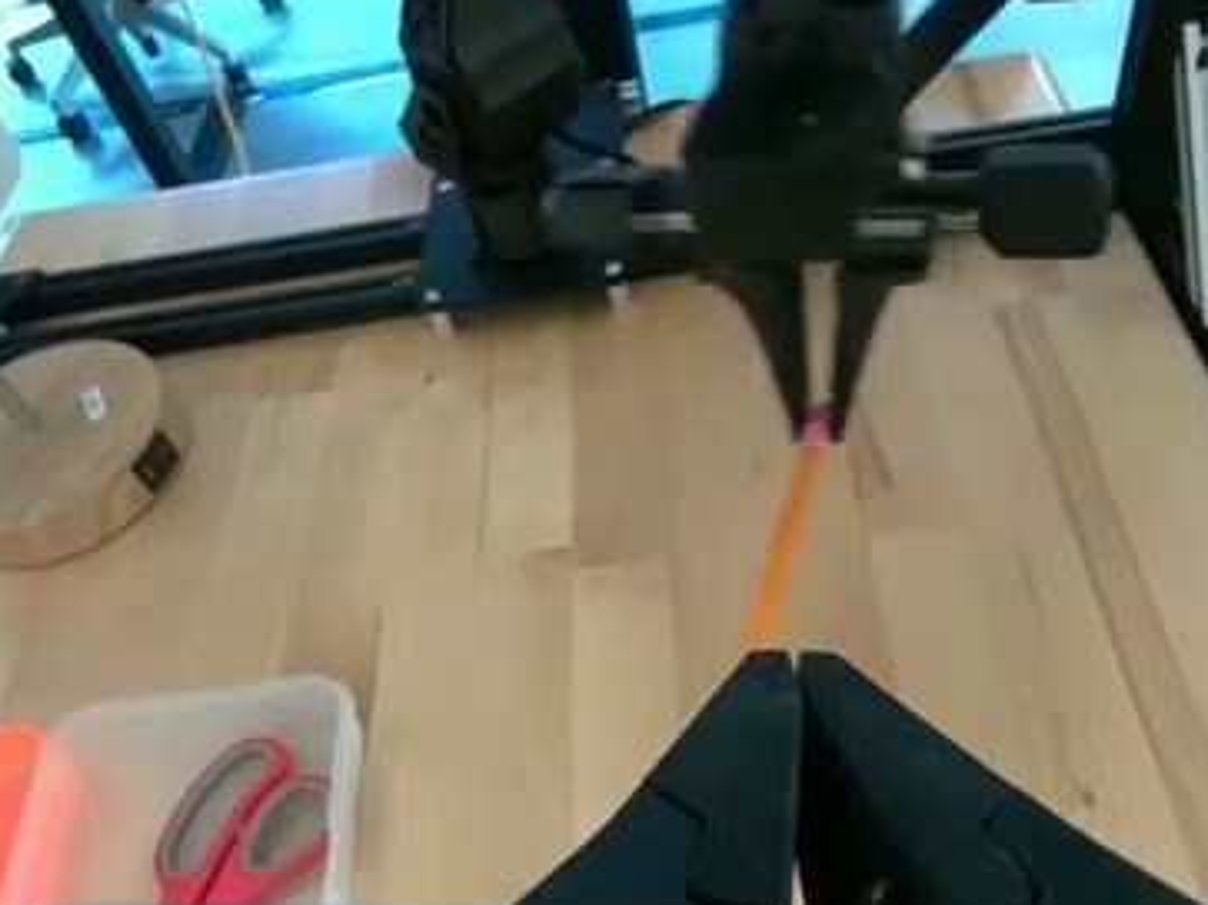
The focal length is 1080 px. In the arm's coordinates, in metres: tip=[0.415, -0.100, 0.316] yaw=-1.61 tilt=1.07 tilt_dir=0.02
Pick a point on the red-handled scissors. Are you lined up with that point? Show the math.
Red-handled scissors: pixel (224, 860)
Going straight down, the gripper lands: below the image
Offset right in the image ≈ -0.239 m
Offset up in the image ≈ 0.126 m
Image right, in the arm's axes = (cos(yaw), sin(yaw)) = (cos(-1.61), sin(-1.61)) = (-0.039, -0.999)
Image up, in the arm's axes = (-sin(yaw), cos(yaw)) = (0.999, -0.039)
Move = offset right × image right + offset up × image up = -0.239 × (-0.039, -0.999) + 0.126 × (0.999, -0.039) = (0.135, 0.234) m
New position = tip + move = (0.415, -0.100) + (0.135, 0.234) = (0.550, 0.134) m
Distance to move = √(0.135² + 0.234²) = 0.270 m
Lined up (within 0.02 m)? 0.270 ≥ 0.02, so no
